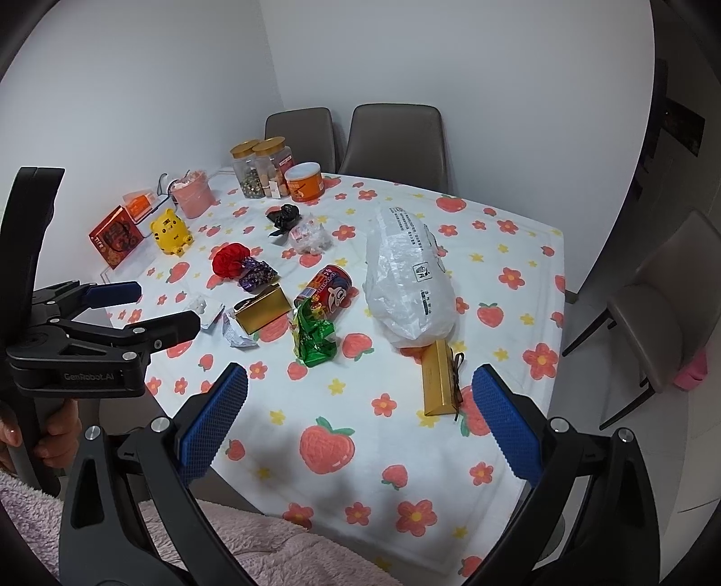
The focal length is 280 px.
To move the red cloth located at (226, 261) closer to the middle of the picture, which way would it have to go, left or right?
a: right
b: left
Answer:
a
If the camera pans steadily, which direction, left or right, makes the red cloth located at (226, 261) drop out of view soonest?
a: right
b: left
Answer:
a
